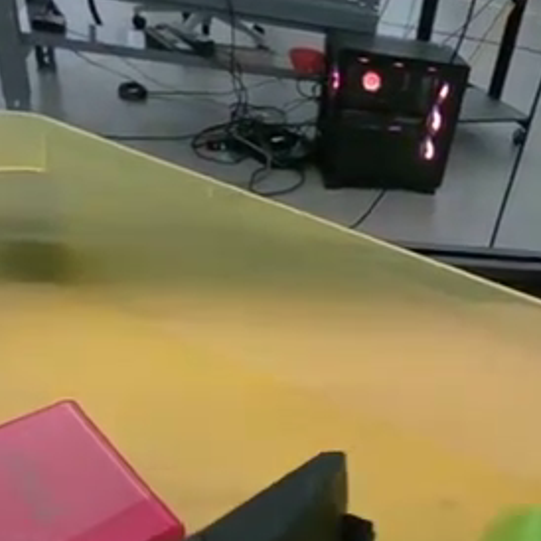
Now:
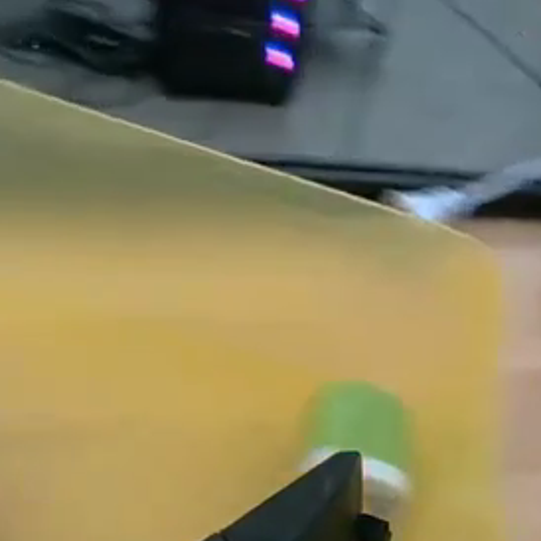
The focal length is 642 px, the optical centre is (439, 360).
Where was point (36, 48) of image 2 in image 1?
[224, 148]
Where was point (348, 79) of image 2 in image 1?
[491, 167]
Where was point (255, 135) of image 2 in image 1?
[410, 222]
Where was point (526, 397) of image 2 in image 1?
out of view
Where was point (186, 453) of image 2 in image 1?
[383, 520]
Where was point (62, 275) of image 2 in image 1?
[280, 353]
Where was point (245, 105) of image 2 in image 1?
[396, 193]
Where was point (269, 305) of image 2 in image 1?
[459, 386]
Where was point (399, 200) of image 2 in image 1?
out of view
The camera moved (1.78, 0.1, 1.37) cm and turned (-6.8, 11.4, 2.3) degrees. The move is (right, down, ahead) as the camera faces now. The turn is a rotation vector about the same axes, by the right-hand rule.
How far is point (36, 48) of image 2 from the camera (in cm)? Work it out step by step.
In image 1: (224, 148)
Lens distortion: too large to triangulate
Estimated depth ~ 203.8 cm
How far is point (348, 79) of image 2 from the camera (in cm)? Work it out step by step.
In image 1: (491, 167)
Lens distortion: small
Corrected for the turn = (491, 167) rotated by (6.8, -11.4, -2.3) degrees = (352, 80)
Disparity in x = 352 - 348 = 4 px, too small to triangulate
Estimated depth ~ 264.8 cm
